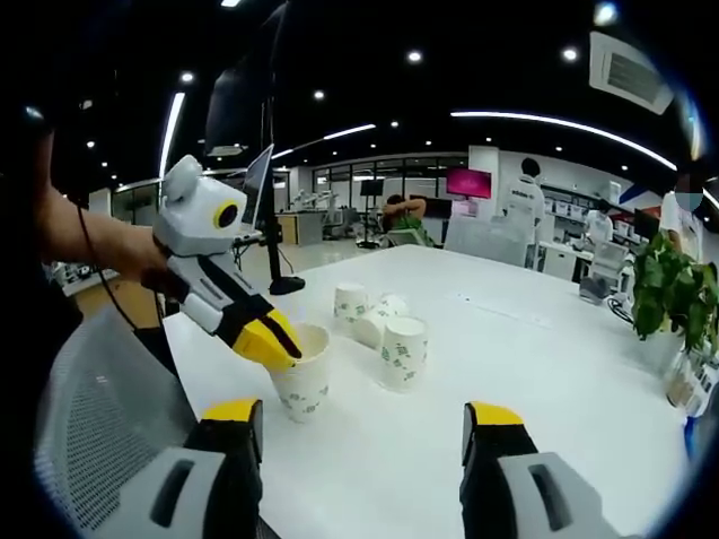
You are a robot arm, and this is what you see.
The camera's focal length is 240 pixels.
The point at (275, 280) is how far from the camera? 62.7 centimeters
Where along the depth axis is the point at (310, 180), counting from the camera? 564.8 centimeters
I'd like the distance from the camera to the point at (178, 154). 366.4 centimeters
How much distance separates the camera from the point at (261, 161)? 60.2 centimeters
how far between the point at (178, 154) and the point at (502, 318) 600.8 centimeters
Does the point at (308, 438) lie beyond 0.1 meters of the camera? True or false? true
